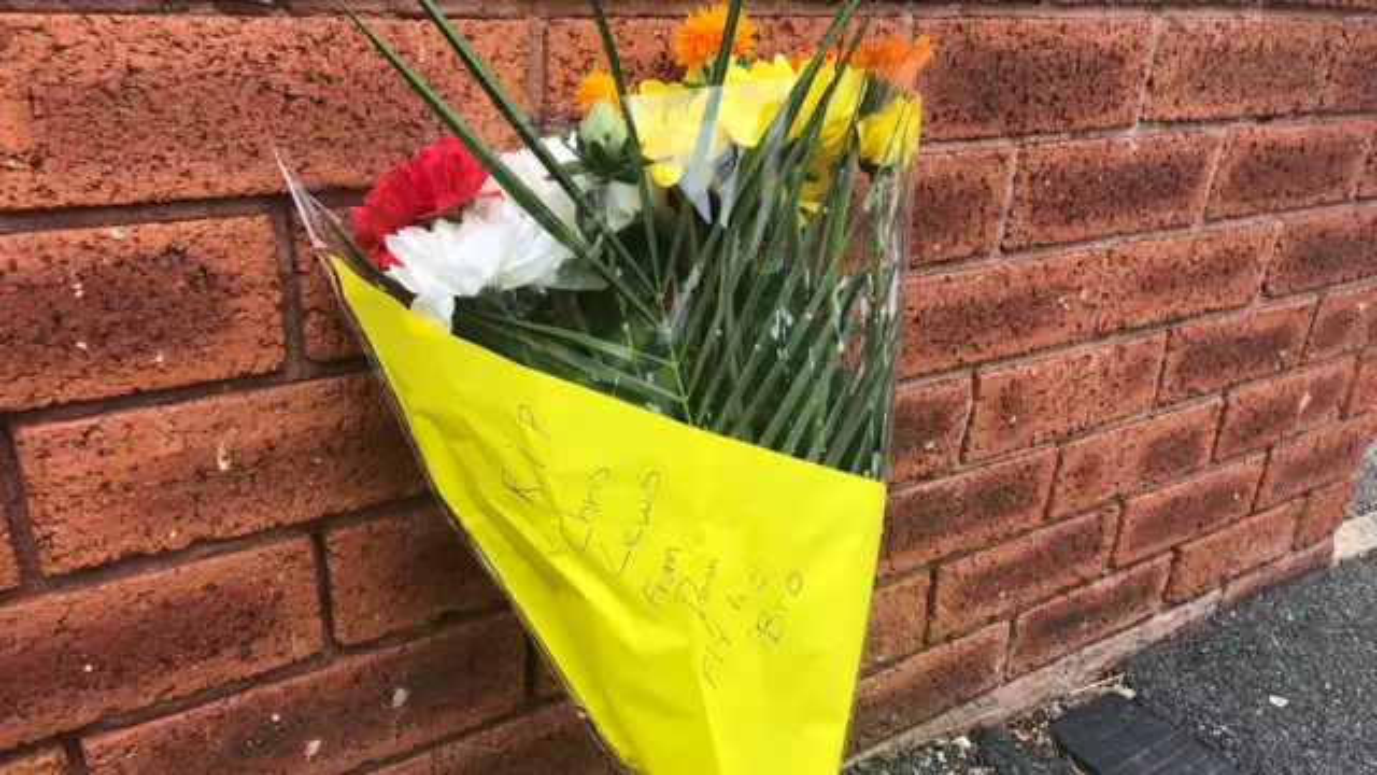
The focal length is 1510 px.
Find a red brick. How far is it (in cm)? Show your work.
Pixel: (209, 470)
Endpoints: (29, 500), (399, 435)
Size in pixels = √((399 - 29)² + (500 - 435)²) = 376 px
True size ≈ 16.0 cm
Distance = focal length · true size / size in pixels = 1510 · 16.0 / 376 = 64.3 cm
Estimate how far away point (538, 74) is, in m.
0.672
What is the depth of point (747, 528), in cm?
53.3
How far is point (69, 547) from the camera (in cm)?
62.4
